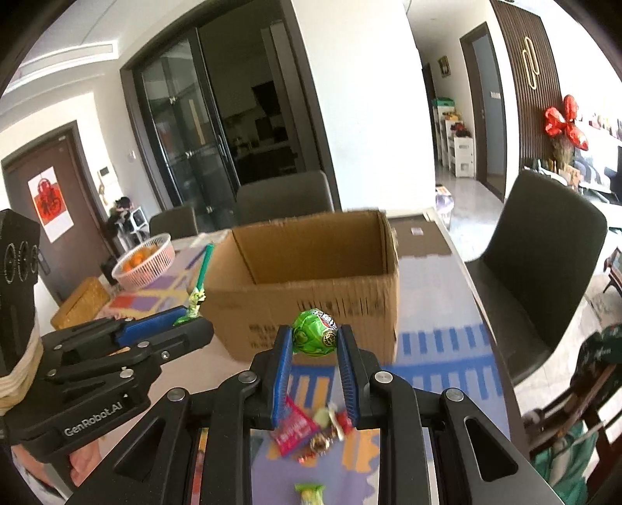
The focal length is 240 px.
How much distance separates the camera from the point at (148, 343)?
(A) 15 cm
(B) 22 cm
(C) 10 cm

C

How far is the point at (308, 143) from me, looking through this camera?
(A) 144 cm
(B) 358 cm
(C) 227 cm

A

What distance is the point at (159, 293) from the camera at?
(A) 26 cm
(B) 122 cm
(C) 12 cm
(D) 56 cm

D

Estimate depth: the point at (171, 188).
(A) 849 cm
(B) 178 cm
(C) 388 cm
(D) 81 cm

B

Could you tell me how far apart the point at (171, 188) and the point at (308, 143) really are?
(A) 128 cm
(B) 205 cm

A

